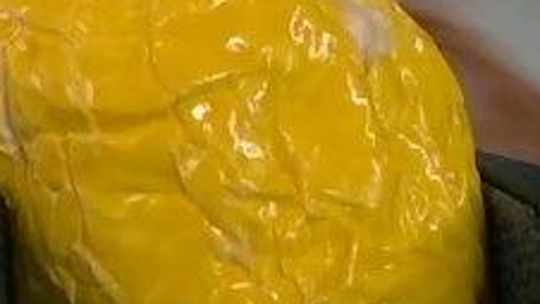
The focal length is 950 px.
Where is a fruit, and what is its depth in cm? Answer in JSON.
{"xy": [211, 199], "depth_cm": 7.6}
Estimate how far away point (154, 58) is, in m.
0.078
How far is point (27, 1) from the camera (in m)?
0.083
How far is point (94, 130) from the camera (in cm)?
7.9
